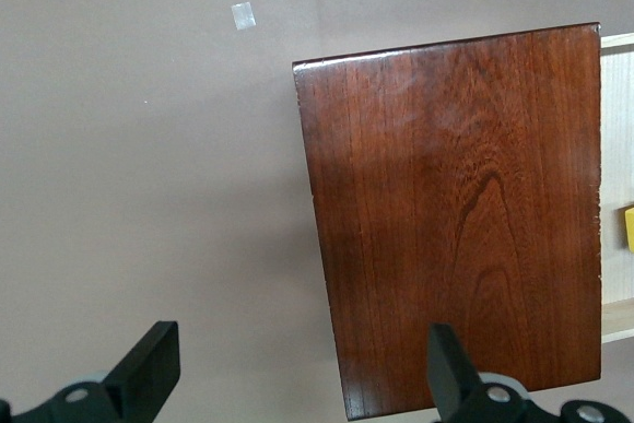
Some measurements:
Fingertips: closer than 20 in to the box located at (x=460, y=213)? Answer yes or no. Yes
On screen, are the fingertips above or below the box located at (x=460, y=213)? Below
